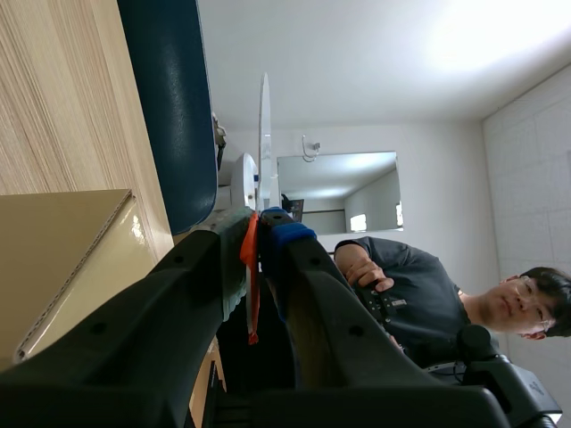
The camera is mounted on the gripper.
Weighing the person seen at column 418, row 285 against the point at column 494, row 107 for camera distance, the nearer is the person seen at column 418, row 285.
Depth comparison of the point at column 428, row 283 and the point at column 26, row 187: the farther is the point at column 428, row 283.
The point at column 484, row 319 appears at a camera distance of 98.1 centimetres.
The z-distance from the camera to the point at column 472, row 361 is 85.5 centimetres.
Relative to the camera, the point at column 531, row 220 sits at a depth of 218.3 centimetres.
